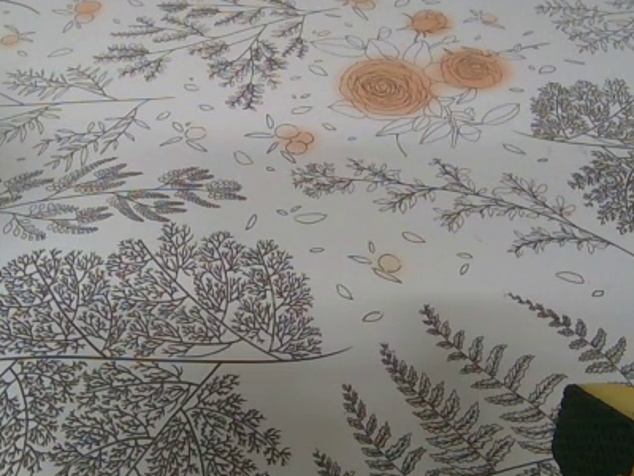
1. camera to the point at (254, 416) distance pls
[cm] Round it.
approximately 18 centimeters
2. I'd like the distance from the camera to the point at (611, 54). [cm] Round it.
approximately 29 centimeters
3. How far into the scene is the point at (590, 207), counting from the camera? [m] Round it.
approximately 0.23 meters
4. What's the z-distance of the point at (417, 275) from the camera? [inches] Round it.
approximately 8 inches
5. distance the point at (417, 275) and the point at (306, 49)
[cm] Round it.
approximately 13 centimeters
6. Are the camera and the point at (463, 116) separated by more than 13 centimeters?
yes
